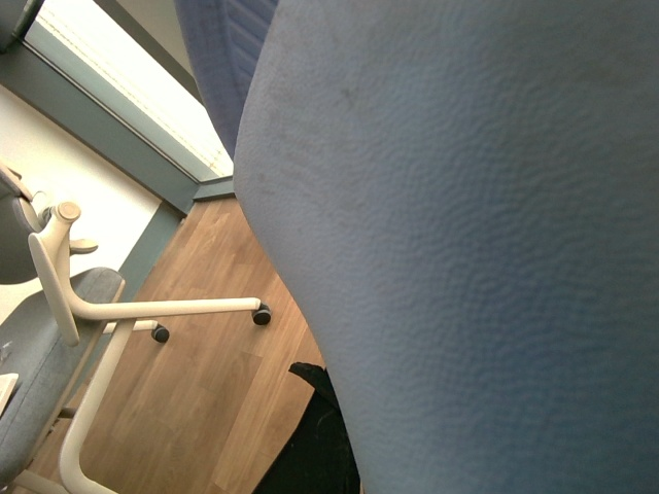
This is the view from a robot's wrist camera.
Estimate depth: pixel column 638, row 251. Roughly is fine. Its depth is about 64 mm.
How far is pixel column 638, row 251 to pixel column 263, row 300? Roughly is fine. Around 1080 mm, point to point.
How far apart are pixel column 483, row 461 and pixel column 280, row 353 in real space, point to point? Roughly is fine. Close to 911 mm.
Which sits further from the lens, pixel column 184, row 348 or pixel column 483, row 461? It would be pixel column 184, row 348.
Any idea how far pixel column 226, row 468 is from pixel column 399, row 67? Roughly is fine. My estimate is 934 mm.
What is the distance between the camera and pixel column 399, row 67? Roughly is fine. 82 mm from the camera.
farther from camera: pixel column 280, row 353 than pixel column 263, row 300? (yes/no) No
